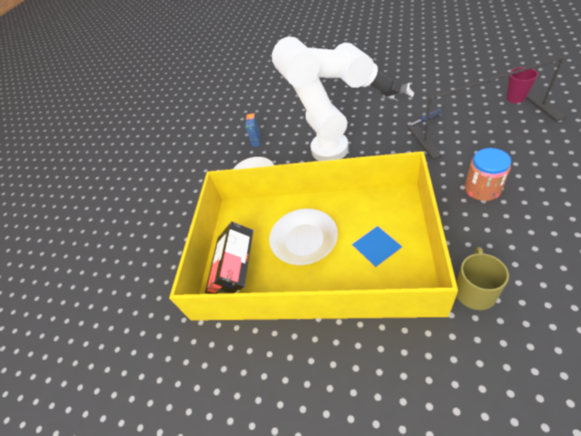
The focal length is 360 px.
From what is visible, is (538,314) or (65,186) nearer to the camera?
(538,314)

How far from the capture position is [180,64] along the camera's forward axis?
1791mm

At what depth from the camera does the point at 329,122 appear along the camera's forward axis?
103.8cm

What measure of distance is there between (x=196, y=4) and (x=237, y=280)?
2133 millimetres

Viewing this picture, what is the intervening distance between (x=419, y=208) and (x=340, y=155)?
30.5cm

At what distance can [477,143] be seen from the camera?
1084 mm

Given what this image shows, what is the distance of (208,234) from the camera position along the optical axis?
1009mm

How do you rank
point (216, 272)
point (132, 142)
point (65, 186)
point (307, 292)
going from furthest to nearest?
point (132, 142) > point (65, 186) > point (216, 272) > point (307, 292)

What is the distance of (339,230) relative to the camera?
3.195ft

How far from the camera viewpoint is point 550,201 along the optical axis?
91.2cm

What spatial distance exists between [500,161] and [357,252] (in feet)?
1.357

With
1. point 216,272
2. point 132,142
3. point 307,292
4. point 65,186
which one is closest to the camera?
point 307,292

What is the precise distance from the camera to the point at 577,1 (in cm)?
147.7

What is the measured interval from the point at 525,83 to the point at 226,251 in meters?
0.942

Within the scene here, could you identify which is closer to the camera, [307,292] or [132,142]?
[307,292]

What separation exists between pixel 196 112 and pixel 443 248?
1136 mm

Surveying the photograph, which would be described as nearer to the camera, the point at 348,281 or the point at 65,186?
the point at 348,281

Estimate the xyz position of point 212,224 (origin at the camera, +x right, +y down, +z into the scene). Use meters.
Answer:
(-0.225, 0.020, 1.045)

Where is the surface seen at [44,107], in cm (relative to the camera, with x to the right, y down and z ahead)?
(-120.9, -54.3, 177.2)

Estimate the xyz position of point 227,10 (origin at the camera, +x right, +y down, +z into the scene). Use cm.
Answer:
(-37.3, -122.7, 212.9)

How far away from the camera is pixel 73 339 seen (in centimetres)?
91.8

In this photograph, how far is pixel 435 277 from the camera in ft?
2.749

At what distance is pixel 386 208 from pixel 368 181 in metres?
0.096
